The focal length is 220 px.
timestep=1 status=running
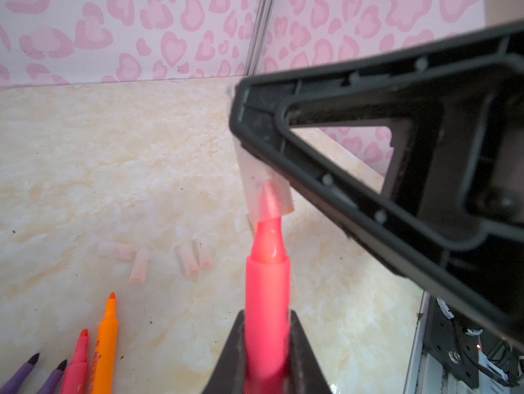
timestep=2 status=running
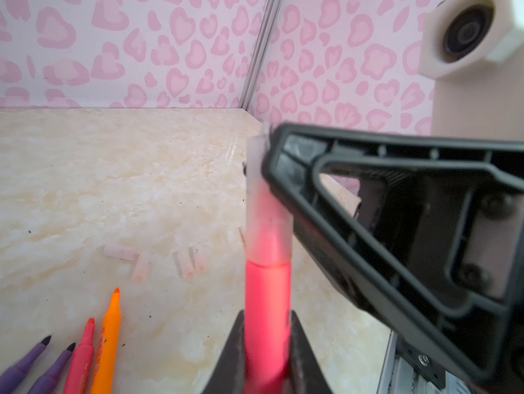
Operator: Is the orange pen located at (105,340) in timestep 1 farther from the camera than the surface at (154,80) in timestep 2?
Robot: no
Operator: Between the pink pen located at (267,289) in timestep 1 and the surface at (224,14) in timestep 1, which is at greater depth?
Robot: surface at (224,14) in timestep 1
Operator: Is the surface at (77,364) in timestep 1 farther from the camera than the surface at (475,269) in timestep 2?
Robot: yes
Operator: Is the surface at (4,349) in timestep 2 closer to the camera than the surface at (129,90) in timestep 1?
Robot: yes
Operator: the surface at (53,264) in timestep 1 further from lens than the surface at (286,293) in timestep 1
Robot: yes
